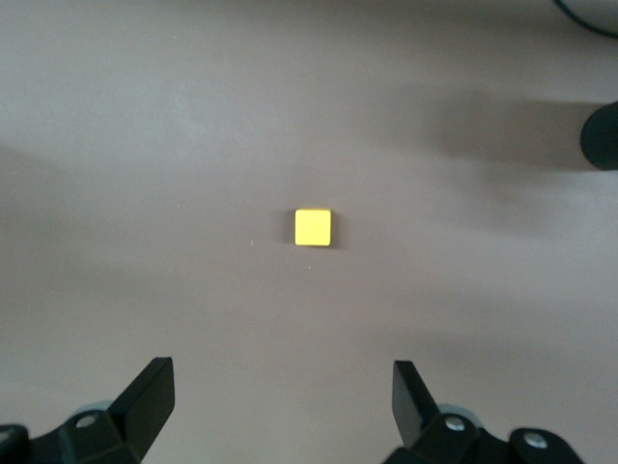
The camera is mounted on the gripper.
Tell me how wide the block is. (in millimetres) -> I'd put it at 55 mm.
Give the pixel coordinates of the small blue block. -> No small blue block in view, so I can't say.
